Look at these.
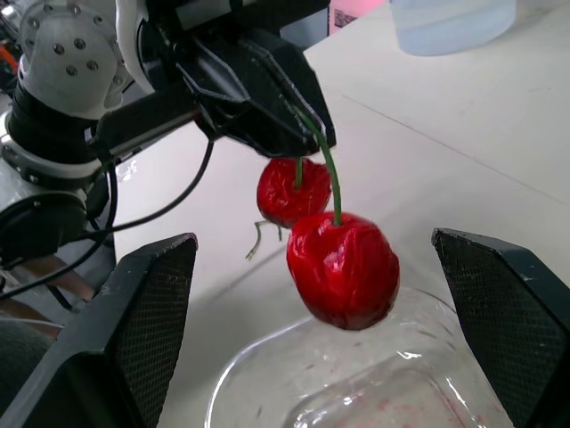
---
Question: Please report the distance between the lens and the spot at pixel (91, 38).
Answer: About 17.9 centimeters.

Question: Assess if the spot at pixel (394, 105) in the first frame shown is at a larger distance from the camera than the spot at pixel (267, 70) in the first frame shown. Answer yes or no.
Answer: Yes.

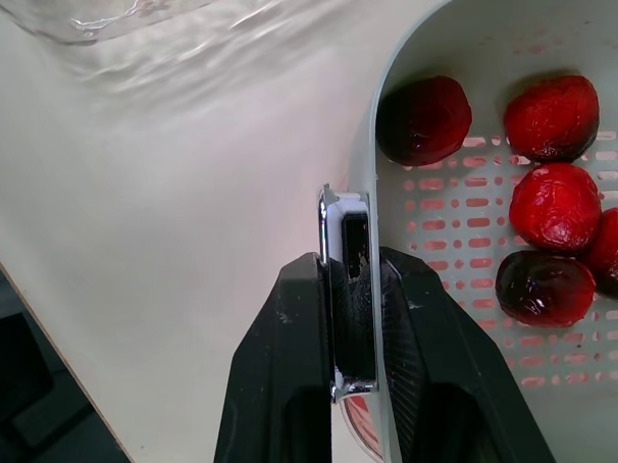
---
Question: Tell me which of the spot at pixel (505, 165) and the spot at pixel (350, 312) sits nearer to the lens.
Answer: The spot at pixel (350, 312).

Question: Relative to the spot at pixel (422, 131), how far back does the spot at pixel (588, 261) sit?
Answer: About 2.4 centimeters.

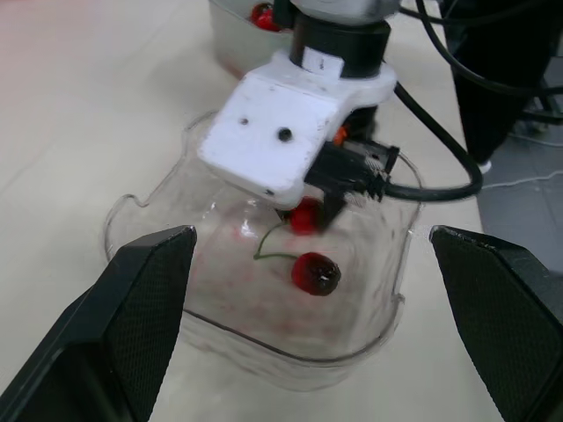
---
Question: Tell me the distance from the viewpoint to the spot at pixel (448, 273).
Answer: About 9.2 centimeters.

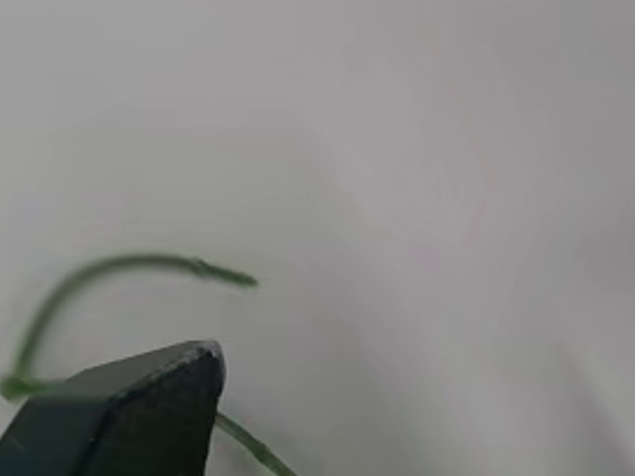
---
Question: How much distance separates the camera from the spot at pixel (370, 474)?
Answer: About 14.7 centimeters.

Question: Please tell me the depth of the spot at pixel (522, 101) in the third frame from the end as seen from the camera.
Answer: About 13.9 centimeters.

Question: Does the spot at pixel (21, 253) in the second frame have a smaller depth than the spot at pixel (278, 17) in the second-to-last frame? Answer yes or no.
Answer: No.

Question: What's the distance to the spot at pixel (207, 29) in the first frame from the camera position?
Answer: About 11.3 centimeters.

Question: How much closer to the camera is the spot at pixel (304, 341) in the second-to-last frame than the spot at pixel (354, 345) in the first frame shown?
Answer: 4.6 centimeters.

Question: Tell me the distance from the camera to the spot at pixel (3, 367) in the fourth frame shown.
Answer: About 13.8 centimeters.

